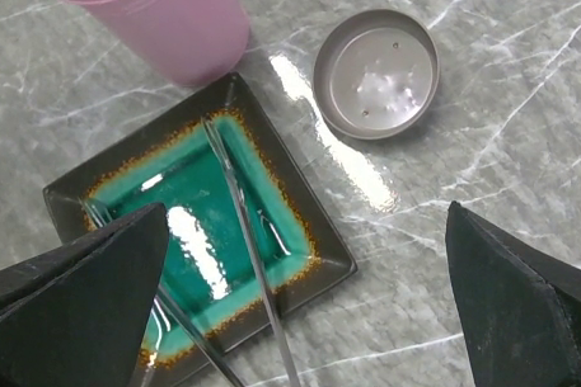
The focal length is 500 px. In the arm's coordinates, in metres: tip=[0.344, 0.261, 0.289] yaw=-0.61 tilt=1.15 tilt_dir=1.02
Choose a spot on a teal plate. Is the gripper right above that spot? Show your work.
Teal plate: at (165, 164)
Spot straight below the gripper: (365, 267)
Error right in the picture ≈ -0.176 m
Error up in the picture ≈ 0.091 m
Picture right, in the arm's axes = (cos(yaw), sin(yaw)) = (cos(-0.61), sin(-0.61)) = (0.820, -0.573)
Picture up, in the arm's axes = (-sin(yaw), cos(yaw)) = (0.573, 0.820)
Move = error right · picture right + error up · picture up = -0.176 · (0.820, -0.573) + 0.091 · (0.573, 0.820) = (-0.092, 0.175) m
New position = tip + move = (0.344, 0.261) + (-0.092, 0.175) = (0.252, 0.436) m
Distance to move = √((-0.092)² + 0.175²) = 0.198 m
Lined up (within 0.02 m)? 0.198 ≥ 0.02, so no
